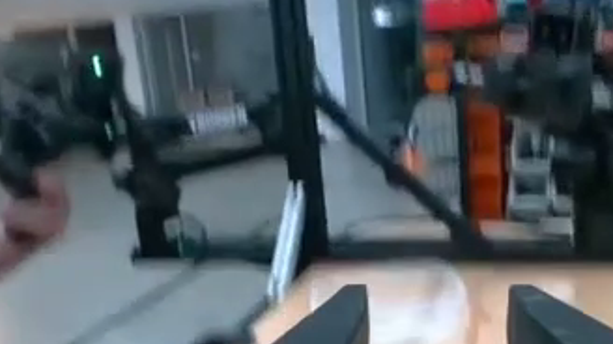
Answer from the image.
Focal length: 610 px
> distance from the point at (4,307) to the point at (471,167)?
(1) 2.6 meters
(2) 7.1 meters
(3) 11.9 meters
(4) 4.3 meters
(1) 2.6 meters
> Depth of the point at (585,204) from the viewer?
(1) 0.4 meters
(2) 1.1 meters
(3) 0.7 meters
(3) 0.7 meters
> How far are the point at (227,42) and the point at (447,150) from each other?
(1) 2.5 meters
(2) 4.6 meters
(1) 2.5 meters
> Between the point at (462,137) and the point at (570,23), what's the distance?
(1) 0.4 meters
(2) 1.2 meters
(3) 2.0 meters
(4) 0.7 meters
(3) 2.0 meters
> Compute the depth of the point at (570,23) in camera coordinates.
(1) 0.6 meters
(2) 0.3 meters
(1) 0.6 meters
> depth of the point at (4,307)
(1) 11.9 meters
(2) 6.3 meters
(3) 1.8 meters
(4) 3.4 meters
(4) 3.4 meters
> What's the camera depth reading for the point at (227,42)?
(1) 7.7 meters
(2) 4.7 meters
(2) 4.7 meters
